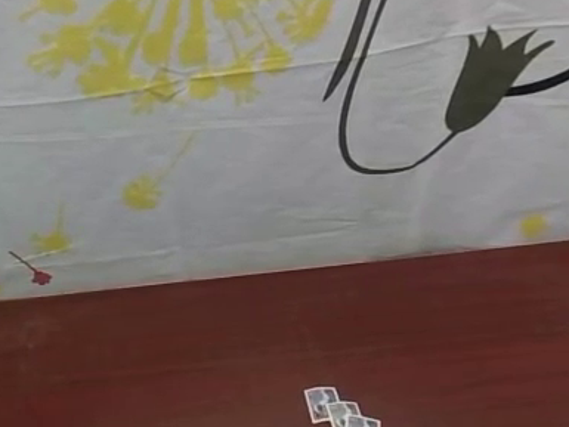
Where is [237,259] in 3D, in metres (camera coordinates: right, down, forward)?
(-0.052, 0.056, 0.791)

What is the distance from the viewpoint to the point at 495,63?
69.0cm

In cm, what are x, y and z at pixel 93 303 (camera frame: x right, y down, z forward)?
(-21.6, 11.3, 78.1)

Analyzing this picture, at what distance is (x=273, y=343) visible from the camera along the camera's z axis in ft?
2.42

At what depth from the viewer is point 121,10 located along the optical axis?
1.857ft

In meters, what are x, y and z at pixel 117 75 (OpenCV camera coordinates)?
(-0.142, -0.132, 0.603)

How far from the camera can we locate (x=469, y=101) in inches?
28.26

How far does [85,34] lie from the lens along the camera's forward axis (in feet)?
1.87

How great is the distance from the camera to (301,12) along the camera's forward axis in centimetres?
60.6

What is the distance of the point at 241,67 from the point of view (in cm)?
63.2

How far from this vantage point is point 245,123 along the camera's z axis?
672 millimetres

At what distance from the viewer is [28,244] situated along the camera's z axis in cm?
71.6
